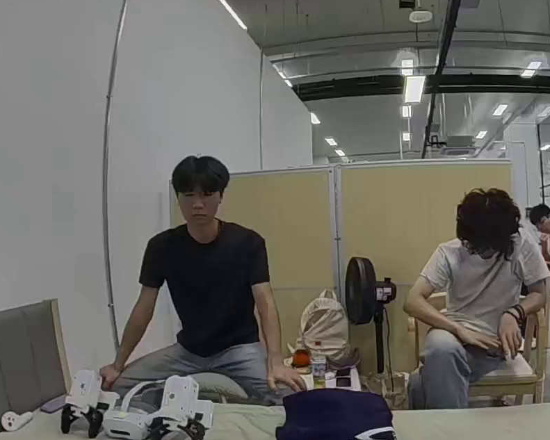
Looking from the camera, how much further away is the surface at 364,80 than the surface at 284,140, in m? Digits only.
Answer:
1.63
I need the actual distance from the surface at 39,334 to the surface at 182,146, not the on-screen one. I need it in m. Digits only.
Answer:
1.61
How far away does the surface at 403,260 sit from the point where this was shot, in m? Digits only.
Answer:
1.99
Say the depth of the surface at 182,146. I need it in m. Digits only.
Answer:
2.67
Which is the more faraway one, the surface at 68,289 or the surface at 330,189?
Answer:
surface at 330,189
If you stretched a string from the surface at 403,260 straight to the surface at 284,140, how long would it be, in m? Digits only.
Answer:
3.28
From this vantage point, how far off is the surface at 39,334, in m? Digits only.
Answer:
1.36
